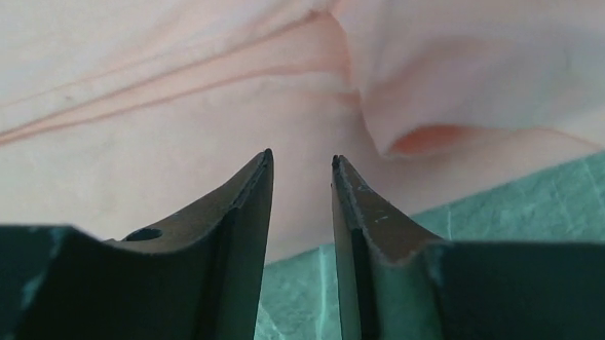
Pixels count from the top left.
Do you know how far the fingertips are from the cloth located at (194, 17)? 4.2in.
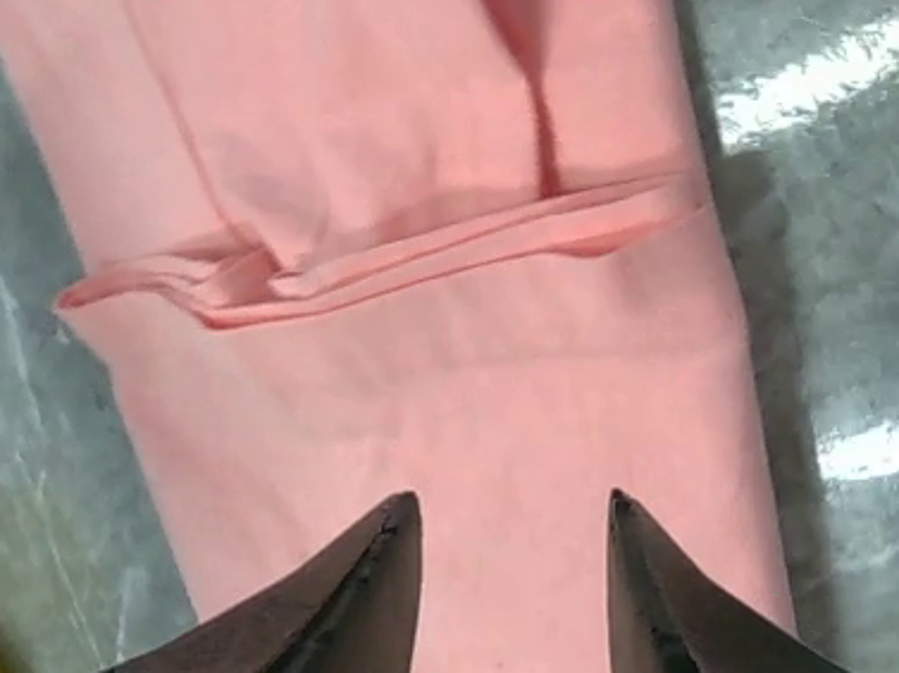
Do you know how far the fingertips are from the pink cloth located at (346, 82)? 4.8in.
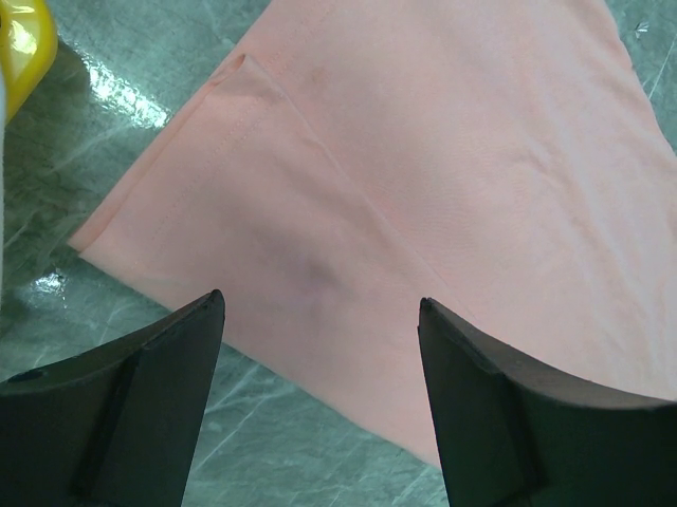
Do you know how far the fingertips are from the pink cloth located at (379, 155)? 5.1in.
